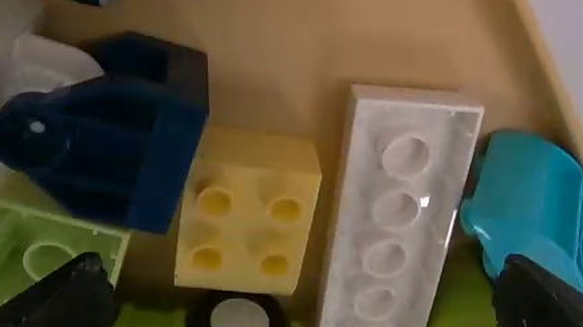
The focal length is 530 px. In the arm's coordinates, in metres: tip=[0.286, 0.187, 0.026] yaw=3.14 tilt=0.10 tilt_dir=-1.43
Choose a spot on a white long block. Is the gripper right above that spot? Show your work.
White long block: pixel (394, 231)
Spot straight below the gripper: (302, 185)
Offset right in the image ≈ 0.026 m
Offset up in the image ≈ -0.021 m
Image right, in the arm's axes = (cos(yaw), sin(yaw)) = (cos(3.14), sin(3.14)) = (-1.000, 0.002)
Image up, in the arm's axes = (-sin(yaw), cos(yaw)) = (-0.002, -1.000)
Move = offset right · image right + offset up · image up = 0.026 · (-1.000, 0.002) + (-0.021) · (-0.002, -1.000) = (-0.026, 0.021) m
New position = tip + move = (0.286, 0.187) + (-0.026, 0.021) = (0.260, 0.208) m
Distance to move = √((-0.026)² + 0.021²) = 0.033 m
Lined up (within 0.02 m)? 0.033 ≥ 0.02, so no
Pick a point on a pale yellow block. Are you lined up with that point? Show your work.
Pale yellow block: pixel (247, 211)
Spot straight below the gripper: (302, 185)
Offset right in the image ≈ -0.013 m
Offset up in the image ≈ -0.007 m
Image right, in the arm's axes = (cos(yaw), sin(yaw)) = (cos(3.14), sin(3.14)) = (-1.000, 0.002)
Image up, in the arm's axes = (-sin(yaw), cos(yaw)) = (-0.002, -1.000)
Move = offset right · image right + offset up · image up = -0.013 · (-1.000, 0.002) + (-0.007) · (-0.002, -1.000) = (0.013, 0.007) m
New position = tip + move = (0.286, 0.187) + (0.013, 0.007) = (0.299, 0.194) m
Distance to move = √(0.013² + 0.007²) = 0.015 m
Lined up (within 0.02 m)? 0.015 < 0.02, so yes
